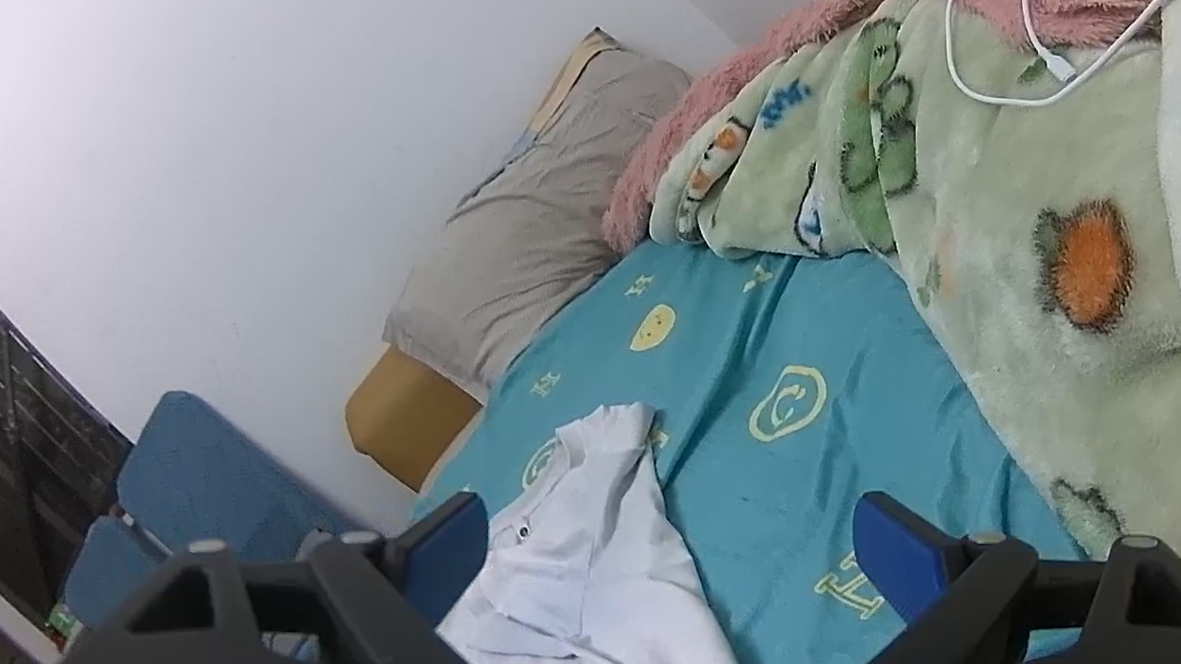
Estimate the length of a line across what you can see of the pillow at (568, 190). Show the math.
Physical size: about 68.1 cm
Endpoints: (434, 369), (664, 63)
Apparent size = sqrt((664 - 434)^2 + (369 - 63)^2) = 383 px
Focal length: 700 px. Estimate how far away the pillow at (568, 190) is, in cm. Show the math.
Distance = focal length * physical size / apparent size = 700 * 68.1 / 383 = 124.5 cm
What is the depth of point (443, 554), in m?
0.113
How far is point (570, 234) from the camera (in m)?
1.136
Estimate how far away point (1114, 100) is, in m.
0.243
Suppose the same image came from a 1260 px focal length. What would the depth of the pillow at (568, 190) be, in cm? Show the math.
Distance = focal length * physical size / apparent size = 1260 * 68.1 / 383 = 224.0 cm
